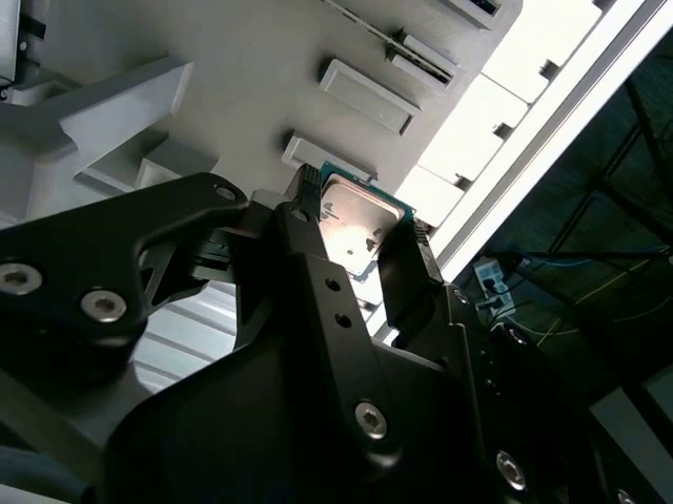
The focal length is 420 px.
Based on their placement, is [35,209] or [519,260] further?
[519,260]

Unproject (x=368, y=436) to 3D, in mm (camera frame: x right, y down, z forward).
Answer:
(5, 27, 60)

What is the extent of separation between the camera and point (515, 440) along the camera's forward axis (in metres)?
0.074

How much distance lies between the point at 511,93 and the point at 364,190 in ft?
0.495

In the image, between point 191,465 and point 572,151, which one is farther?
point 572,151

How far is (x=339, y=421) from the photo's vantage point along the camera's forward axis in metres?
0.060

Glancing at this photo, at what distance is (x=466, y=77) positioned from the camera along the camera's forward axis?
0.232 metres

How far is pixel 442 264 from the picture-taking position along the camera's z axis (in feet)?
1.003

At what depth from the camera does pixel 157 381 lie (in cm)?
38.2

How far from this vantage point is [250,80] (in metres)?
0.235

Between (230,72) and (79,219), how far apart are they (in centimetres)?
18.3

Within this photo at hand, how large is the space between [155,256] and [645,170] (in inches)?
53.54

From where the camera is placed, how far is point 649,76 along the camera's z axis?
3.302 feet

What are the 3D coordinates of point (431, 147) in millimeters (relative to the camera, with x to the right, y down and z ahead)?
(61, -64, 261)

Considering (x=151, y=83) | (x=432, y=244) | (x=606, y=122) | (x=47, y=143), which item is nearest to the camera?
(x=47, y=143)

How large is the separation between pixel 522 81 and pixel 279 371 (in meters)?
0.237

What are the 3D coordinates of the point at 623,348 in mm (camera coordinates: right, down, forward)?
(1015, 347, 1452)

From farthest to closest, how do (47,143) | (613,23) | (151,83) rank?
(613,23) → (151,83) → (47,143)

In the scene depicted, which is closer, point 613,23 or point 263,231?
point 263,231

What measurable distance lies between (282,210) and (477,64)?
0.568 feet

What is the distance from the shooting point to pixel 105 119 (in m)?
0.158

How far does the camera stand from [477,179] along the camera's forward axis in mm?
272

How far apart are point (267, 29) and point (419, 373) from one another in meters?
0.204
